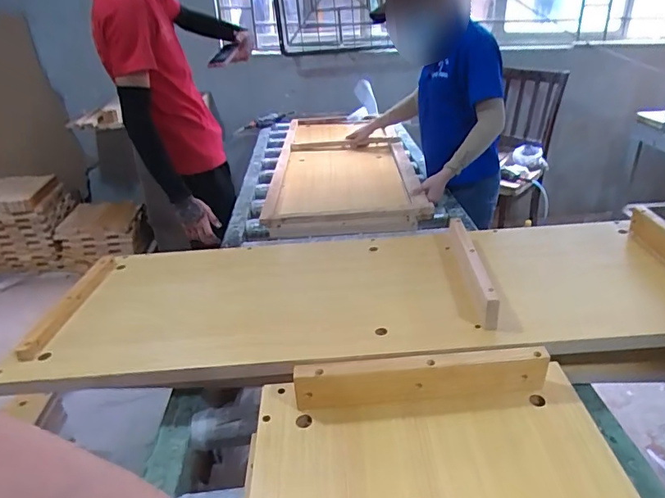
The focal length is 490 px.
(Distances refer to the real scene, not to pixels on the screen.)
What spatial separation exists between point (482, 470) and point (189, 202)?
45.61 inches

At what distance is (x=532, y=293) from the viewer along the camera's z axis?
81.4cm

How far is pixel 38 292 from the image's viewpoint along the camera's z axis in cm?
223.7

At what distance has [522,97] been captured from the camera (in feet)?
8.660

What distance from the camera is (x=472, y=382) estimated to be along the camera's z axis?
0.594 m

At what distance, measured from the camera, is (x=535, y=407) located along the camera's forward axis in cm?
58.8

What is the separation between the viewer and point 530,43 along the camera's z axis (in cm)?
243.0

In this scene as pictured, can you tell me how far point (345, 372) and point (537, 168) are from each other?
222.7 centimetres

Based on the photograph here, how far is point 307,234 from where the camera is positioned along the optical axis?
129.6 cm

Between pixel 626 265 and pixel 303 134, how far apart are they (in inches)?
59.57

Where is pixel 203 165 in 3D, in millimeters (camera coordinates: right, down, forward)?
(-391, -255, 1534)

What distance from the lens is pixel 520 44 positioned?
2419 millimetres

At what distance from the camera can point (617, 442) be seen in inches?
26.96

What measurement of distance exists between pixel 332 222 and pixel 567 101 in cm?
191.6

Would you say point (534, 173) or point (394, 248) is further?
point (534, 173)

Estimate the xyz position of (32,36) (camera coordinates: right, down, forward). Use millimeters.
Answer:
(-1089, -777, 1884)

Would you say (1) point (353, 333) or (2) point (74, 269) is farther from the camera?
(2) point (74, 269)

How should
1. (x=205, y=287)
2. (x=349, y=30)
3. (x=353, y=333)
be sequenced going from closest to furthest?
1. (x=353, y=333)
2. (x=205, y=287)
3. (x=349, y=30)

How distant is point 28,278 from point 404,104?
1.790 m

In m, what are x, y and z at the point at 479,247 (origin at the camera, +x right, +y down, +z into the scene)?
(0.316, -0.003, 1.024)

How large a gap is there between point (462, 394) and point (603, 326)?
0.303 meters

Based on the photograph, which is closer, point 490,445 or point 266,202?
point 490,445

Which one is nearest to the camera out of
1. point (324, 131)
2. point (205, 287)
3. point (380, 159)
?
point (205, 287)
